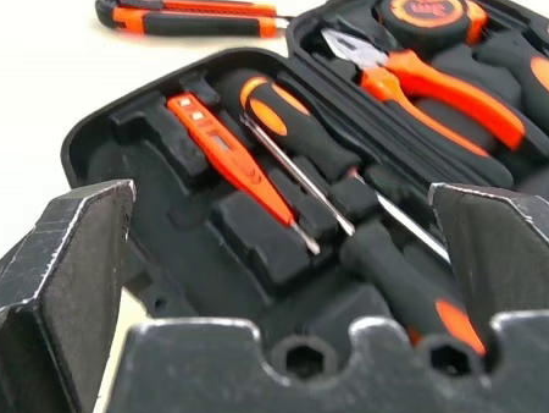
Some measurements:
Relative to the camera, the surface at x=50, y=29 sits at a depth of 35.1 cm.
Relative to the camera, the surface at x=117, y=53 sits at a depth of 33.3 cm.
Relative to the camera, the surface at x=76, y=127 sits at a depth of 24.9 cm.
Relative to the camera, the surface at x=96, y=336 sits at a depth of 7.6 cm.
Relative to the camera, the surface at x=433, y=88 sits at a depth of 27.1 cm.
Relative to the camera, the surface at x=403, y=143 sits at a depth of 24.5 cm.
